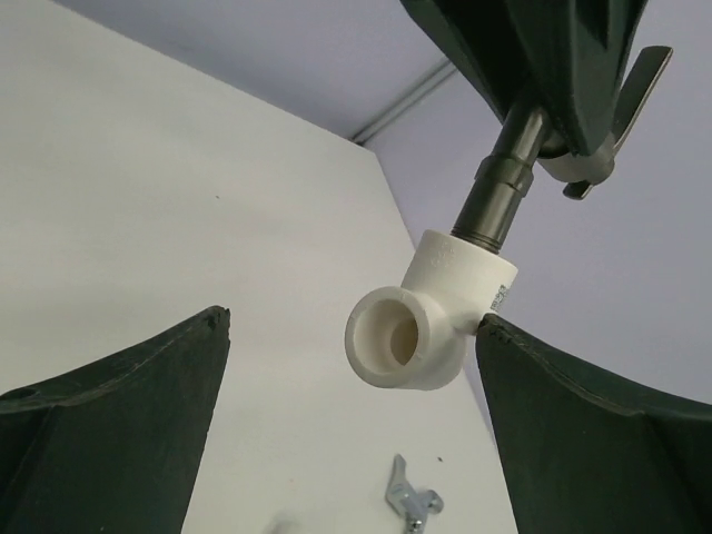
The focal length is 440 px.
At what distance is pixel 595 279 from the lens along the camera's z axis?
65.7 centimetres

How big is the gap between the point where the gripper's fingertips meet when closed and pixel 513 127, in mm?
89

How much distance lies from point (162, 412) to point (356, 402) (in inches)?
17.28

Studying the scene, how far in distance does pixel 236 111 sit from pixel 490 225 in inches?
21.40

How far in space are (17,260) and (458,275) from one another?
0.331 metres

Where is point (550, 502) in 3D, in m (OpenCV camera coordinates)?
(0.041, 0.050, 0.092)

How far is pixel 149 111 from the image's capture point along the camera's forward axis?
48.1 centimetres

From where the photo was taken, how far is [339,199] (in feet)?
2.325

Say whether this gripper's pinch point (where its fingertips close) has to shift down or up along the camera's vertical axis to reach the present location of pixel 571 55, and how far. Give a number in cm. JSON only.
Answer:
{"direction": "up", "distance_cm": 8.4}

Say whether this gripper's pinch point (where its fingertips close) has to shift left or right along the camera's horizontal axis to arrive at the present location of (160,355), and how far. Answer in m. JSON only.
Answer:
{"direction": "left", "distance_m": 0.042}

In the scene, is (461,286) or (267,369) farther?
(267,369)

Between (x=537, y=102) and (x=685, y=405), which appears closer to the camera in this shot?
(x=685, y=405)

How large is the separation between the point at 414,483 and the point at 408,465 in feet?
0.069

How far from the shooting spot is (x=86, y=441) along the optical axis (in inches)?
2.84

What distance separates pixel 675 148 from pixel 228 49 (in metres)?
0.659

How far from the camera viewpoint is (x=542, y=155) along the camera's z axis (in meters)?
0.172

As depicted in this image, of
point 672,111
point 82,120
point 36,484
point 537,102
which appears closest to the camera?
point 36,484

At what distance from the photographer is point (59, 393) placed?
0.075 meters

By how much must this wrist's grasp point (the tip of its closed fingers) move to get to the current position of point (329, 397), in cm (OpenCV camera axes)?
(-2.8, 12.9, 33.9)

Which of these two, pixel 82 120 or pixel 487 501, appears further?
pixel 487 501

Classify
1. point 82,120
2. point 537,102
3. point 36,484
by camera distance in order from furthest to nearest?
1. point 82,120
2. point 537,102
3. point 36,484

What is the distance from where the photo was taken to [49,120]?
38.6cm

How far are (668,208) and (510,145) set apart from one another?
59.5 cm

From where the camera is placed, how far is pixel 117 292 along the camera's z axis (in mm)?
361

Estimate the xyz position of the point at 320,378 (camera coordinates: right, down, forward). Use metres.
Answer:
(-0.041, 0.126, 0.490)

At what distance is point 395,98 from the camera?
33.94 inches

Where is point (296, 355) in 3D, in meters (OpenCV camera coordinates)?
(-0.067, 0.098, 0.479)
